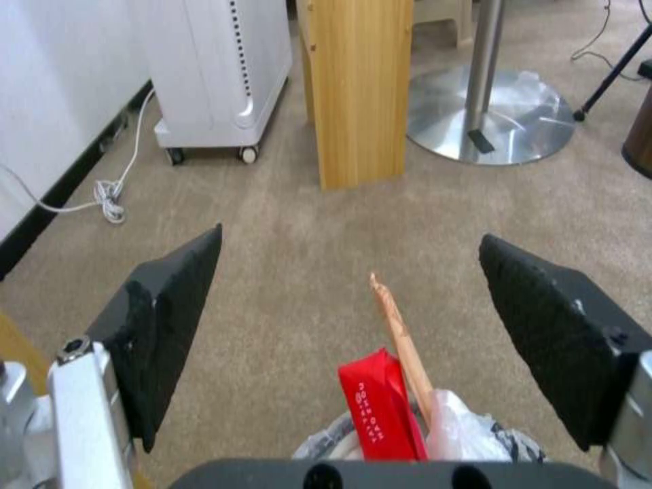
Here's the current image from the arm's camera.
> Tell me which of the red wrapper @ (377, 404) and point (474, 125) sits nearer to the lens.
Comparing the red wrapper @ (377, 404) and point (474, 125), the smaller distance from the camera belongs to the red wrapper @ (377, 404).
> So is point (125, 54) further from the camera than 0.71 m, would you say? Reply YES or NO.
YES
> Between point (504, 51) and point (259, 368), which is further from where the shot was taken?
Between point (259, 368) and point (504, 51), the more distant from the lens is point (504, 51).
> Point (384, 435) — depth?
Point (384, 435) appears at a camera distance of 0.228 m.
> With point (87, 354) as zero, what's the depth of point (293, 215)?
The front-to-back separation from point (87, 354) back to point (293, 215) is 0.785 m.
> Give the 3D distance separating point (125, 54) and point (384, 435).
The real-world distance between point (125, 54) and point (384, 435) is approximately 1.502 m.
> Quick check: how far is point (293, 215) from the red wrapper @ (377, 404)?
Measured in 3D, the distance from point (293, 215) to the red wrapper @ (377, 404) is 0.651 m.
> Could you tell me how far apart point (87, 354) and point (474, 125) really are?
The vector from point (87, 354) to point (474, 125) has a length of 1.054 m.
